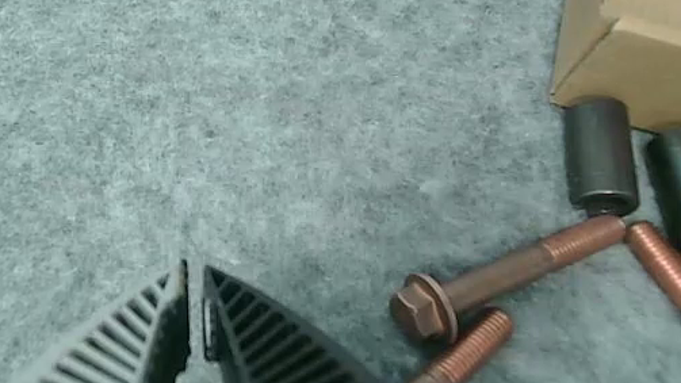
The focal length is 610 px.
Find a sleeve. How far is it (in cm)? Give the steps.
Position in the image: (599, 156)
Edge pixels: (593, 99), (605, 214)
Size in pixels = sqrt((605 - 593)^2 + (214 - 99)^2) = 116 px
Real size: about 3.4 cm
Distance = focal length * real size / size in pixels = 610 * 3.4 / 116 = 17.9 cm
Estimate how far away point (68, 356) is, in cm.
9.3
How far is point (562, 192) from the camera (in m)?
0.177
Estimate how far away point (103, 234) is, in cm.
17.4
